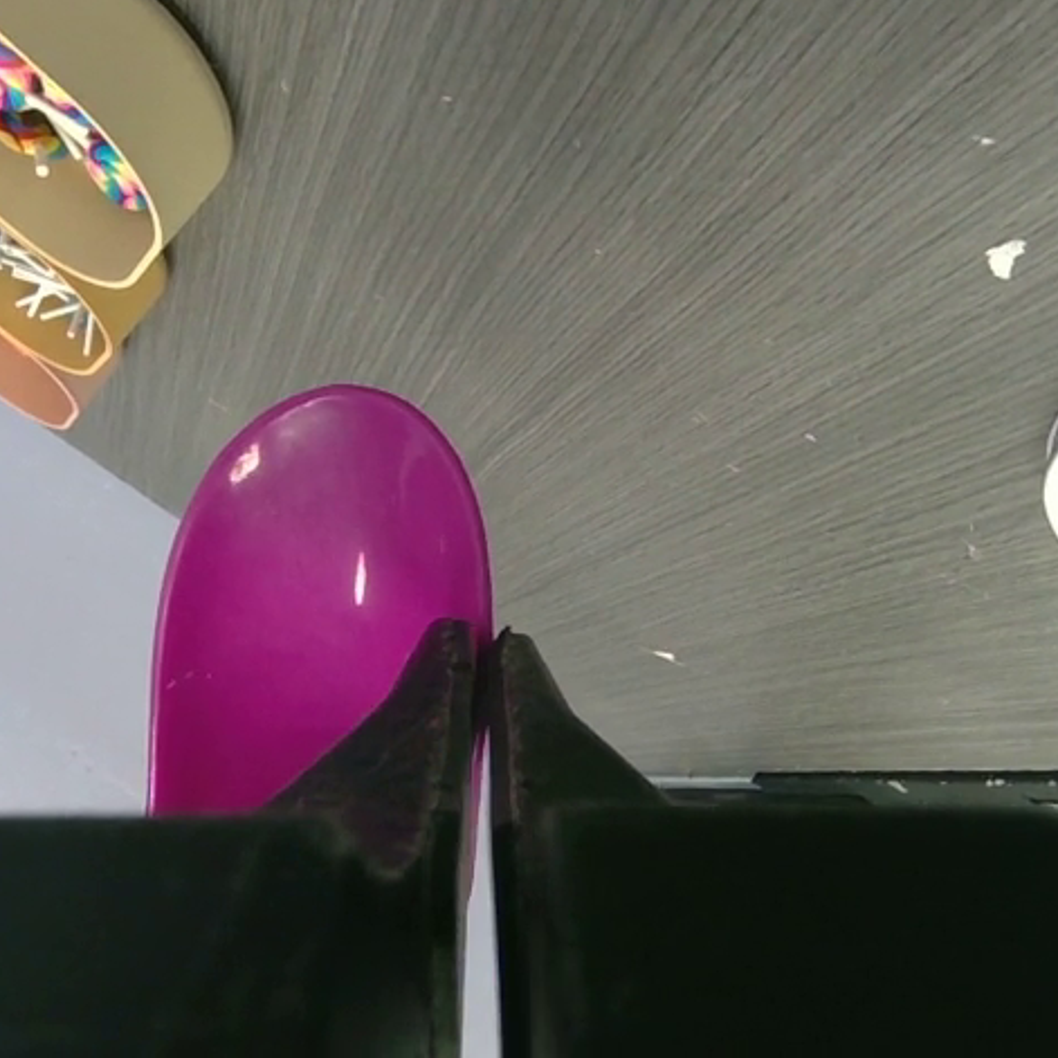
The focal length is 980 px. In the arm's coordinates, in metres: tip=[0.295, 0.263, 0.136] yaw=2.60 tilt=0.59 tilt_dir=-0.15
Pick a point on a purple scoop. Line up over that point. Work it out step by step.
Purple scoop: pixel (333, 535)
Where the gripper would land: (803, 162)
Error right in the picture: about -0.026 m
Error up in the picture: about 0.011 m (measured in the arm's xy plane; from this camera angle, the point appears below the landing spot)
Picture right, in the arm's axes = (cos(yaw), sin(yaw)) = (cos(2.60), sin(2.60)) = (-0.857, 0.516)
Picture up, in the arm's axes = (-sin(yaw), cos(yaw)) = (-0.516, -0.857)
Move = error right * picture right + error up * picture up = -0.026 * (-0.857, 0.516) + 0.011 * (-0.516, -0.857) = (0.017, -0.023) m
Target = tip + move = (0.295, 0.263) + (0.017, -0.023) = (0.312, 0.240) m
Distance to move = sqrt(0.017^2 + (-0.023)^2) = 0.029 m
Lined up already (within 0.02 m)? 0.029 >= 0.02, so no
